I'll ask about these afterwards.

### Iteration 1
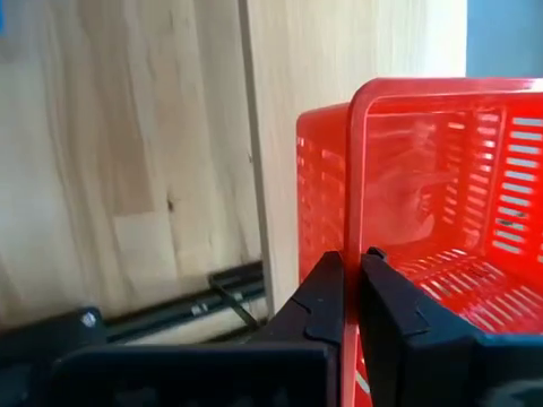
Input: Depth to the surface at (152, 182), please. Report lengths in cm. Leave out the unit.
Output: 34.3
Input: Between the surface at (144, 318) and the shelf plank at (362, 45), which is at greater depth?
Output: surface at (144, 318)

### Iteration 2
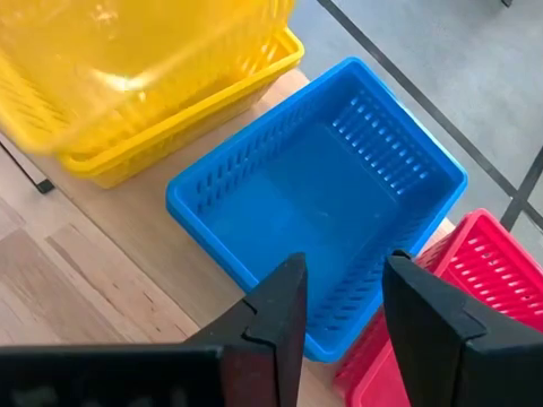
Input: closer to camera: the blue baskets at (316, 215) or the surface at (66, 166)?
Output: surface at (66, 166)
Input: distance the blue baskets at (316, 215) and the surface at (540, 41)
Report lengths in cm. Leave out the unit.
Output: 264.4

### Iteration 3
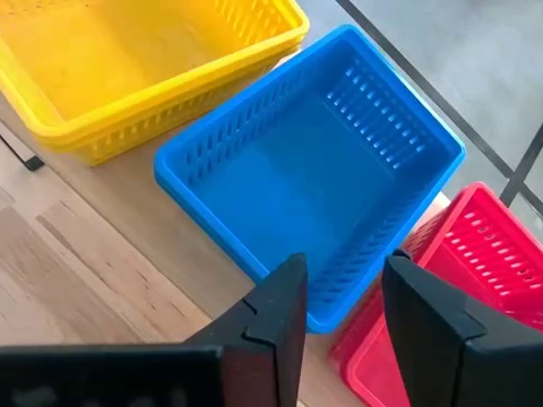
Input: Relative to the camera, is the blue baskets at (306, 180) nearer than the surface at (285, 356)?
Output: No
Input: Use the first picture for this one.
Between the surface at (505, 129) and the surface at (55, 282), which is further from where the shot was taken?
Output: surface at (55, 282)

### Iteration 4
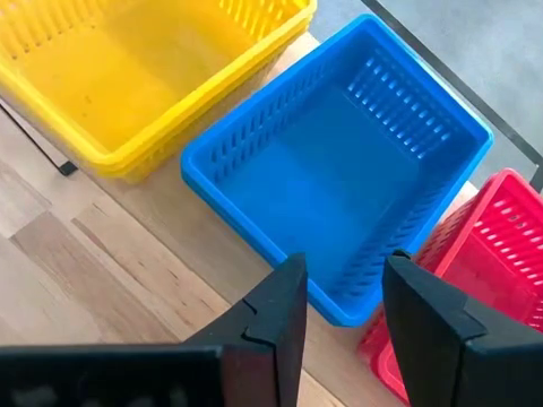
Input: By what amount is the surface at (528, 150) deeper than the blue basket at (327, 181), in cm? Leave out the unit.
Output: 108.9

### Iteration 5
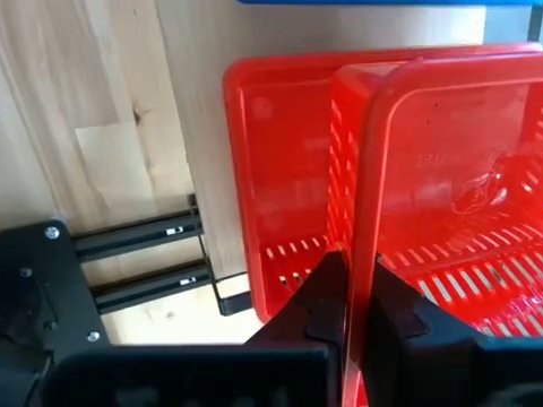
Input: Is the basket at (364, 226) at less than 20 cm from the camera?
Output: Yes
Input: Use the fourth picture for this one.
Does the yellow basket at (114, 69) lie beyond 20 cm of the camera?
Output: Yes
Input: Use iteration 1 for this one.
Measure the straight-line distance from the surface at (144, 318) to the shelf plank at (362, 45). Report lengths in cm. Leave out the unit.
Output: 29.8
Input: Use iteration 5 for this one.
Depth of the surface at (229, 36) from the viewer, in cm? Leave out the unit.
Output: 18.4
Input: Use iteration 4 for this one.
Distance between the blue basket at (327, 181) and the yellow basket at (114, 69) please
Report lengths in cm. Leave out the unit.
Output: 16.0
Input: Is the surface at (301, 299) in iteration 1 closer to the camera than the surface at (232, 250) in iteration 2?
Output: Yes
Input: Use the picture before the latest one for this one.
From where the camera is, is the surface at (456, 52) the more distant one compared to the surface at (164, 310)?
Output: Yes
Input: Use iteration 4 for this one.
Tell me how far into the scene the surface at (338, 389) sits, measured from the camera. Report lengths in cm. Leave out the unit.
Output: 22.7
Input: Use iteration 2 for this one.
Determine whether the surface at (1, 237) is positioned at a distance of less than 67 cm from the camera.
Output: Yes
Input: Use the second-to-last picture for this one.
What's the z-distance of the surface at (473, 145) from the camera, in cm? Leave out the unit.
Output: 22.0
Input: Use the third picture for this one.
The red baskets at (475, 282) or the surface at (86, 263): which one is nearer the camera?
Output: red baskets at (475, 282)
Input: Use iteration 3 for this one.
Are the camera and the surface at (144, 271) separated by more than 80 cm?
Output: No
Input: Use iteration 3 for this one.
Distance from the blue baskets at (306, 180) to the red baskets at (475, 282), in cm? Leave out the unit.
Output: 16.0
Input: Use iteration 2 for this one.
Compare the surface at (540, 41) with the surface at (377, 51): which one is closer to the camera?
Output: surface at (377, 51)
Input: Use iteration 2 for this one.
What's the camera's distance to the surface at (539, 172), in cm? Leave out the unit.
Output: 166.0
